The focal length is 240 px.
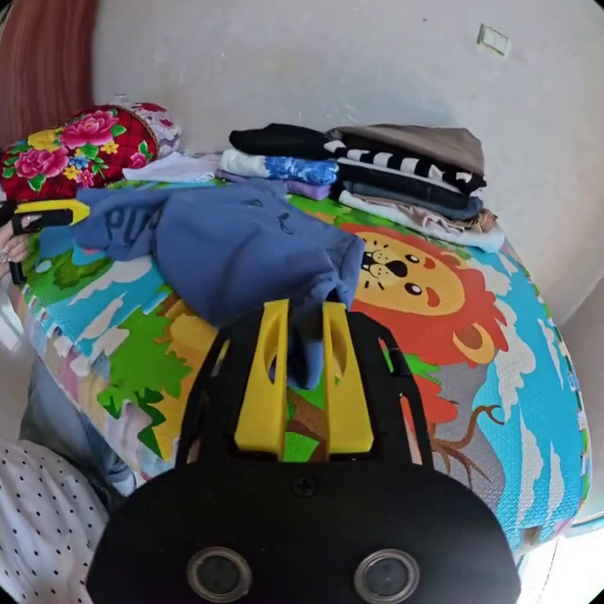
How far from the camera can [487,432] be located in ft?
0.627

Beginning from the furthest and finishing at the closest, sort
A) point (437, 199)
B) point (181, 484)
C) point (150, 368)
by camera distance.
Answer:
1. point (437, 199)
2. point (150, 368)
3. point (181, 484)

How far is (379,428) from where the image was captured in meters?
0.060

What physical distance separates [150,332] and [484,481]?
0.418 metres

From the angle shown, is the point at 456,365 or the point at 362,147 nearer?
the point at 456,365

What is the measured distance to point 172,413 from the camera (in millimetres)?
197

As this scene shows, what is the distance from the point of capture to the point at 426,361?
0.259m

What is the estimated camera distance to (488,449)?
0.177 m

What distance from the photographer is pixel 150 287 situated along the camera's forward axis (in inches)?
11.96

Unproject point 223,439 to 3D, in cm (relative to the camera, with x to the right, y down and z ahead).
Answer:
(-2.2, 3.9, 5.8)

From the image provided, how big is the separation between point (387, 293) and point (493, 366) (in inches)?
7.48

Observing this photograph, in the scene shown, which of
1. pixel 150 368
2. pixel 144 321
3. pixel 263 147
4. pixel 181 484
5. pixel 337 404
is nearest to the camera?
pixel 181 484

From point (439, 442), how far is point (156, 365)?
1.030ft

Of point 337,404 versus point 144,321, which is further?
point 144,321

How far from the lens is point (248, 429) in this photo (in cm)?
6.2

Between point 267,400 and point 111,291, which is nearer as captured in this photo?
point 267,400

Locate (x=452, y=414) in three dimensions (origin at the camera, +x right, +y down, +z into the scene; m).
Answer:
(0.165, 0.123, 0.209)

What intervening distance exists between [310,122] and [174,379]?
926 millimetres

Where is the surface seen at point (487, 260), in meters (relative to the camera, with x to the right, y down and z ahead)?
(0.460, -0.105, 0.472)

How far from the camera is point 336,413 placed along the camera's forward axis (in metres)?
0.066

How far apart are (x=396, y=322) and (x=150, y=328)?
322 millimetres

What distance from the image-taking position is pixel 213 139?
87.1 centimetres

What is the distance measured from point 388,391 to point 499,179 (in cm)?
102.0
